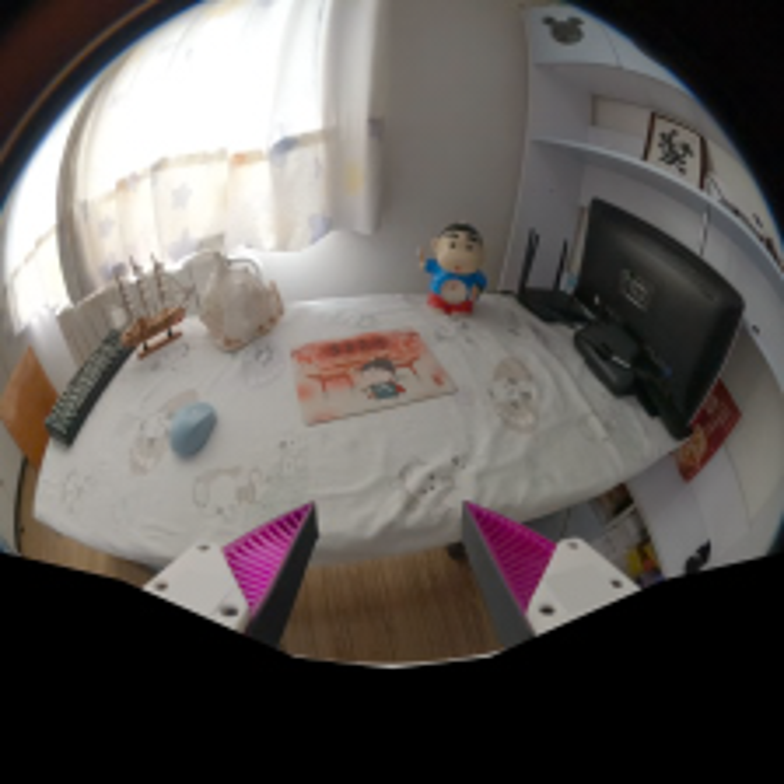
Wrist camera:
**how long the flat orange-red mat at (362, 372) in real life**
261 millimeters

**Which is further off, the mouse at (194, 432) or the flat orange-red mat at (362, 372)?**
the flat orange-red mat

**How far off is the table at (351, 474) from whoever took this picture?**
395 millimeters

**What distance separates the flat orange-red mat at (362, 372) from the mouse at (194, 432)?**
301 millimeters

